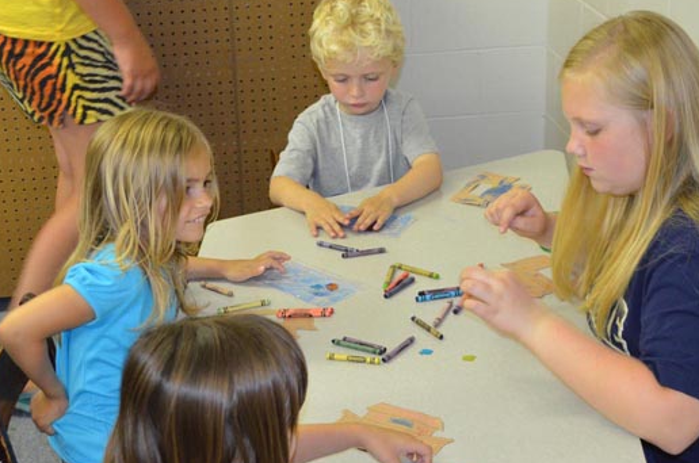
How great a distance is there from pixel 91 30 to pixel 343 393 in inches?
58.1

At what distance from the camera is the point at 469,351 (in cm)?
193

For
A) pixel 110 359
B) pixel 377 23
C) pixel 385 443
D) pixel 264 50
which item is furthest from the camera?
pixel 264 50

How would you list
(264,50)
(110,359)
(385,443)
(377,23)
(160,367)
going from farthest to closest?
(264,50), (377,23), (110,359), (385,443), (160,367)

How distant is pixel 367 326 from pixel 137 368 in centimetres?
70

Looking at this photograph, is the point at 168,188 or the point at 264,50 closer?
the point at 168,188

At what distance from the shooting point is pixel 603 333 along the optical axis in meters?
1.89

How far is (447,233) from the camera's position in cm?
239

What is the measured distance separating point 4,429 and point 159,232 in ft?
1.40

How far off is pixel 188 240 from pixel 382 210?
0.49 metres

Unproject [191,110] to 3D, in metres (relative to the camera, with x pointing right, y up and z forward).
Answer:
(-0.51, 0.39, 3.82)

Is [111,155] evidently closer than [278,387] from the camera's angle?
No

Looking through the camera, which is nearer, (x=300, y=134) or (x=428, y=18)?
(x=300, y=134)

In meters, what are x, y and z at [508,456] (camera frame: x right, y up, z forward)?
(0.22, -0.31, 1.65)

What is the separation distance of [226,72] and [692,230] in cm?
233

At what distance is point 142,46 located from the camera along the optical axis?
2947 mm

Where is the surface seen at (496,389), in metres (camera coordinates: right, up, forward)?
(0.23, -0.24, 1.82)

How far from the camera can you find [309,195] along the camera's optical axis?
100 inches

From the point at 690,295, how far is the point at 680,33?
1.35 ft

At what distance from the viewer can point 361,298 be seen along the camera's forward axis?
2.14 m

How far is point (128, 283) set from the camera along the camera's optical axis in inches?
78.0

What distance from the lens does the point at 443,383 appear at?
6.03 feet

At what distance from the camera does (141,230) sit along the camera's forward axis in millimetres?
2015
